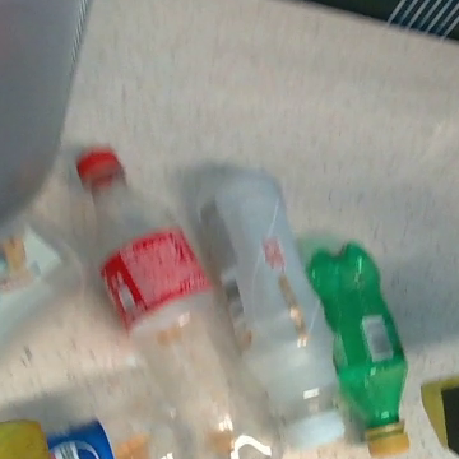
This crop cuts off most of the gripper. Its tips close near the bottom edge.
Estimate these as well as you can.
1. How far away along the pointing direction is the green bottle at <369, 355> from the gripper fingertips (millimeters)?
Roughly 223 millimeters.
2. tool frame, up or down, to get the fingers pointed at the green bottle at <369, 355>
Down.
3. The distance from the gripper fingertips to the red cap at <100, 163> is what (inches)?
Roughly 11.9 inches.
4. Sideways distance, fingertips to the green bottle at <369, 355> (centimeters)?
Right: 5.4 centimeters.
